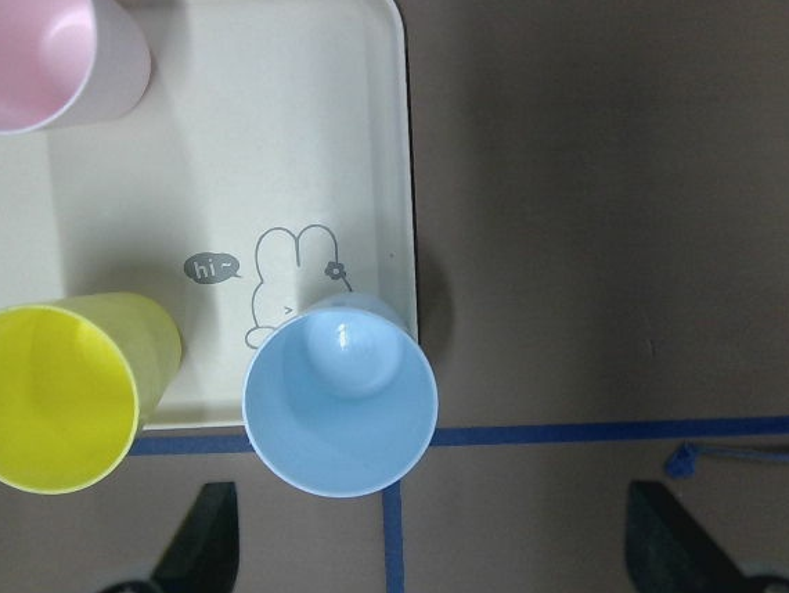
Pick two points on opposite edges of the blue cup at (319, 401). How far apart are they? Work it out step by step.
True size ≈ 7.7 cm
Endpoints: (242, 401), (436, 401)
Size in the image = 436 − 242 = 194 px
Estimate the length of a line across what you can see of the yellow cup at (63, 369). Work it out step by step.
True size ≈ 7.5 cm
Endpoints: (52, 300), (83, 488)
Size in the image = √((83 − 52)² + (488 − 300)²) = 191 px
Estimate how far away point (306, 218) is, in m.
0.33
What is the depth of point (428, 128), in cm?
31.9
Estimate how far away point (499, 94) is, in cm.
31.7
